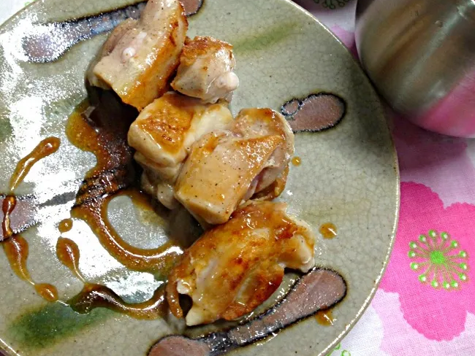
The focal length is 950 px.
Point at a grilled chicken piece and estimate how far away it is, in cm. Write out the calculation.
Position in the image: (240, 262)
Opposite edges: (171, 309), (302, 222)
Size in the image = √((302 − 171)² + (309 − 222)²) = 157 px
True size ≈ 7.5 cm
Depth = focal length × true size / size in the image = 950 × 7.5 / 157 = 45.4 cm
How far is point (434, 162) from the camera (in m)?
0.525
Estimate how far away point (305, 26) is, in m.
0.516
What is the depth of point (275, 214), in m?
0.460
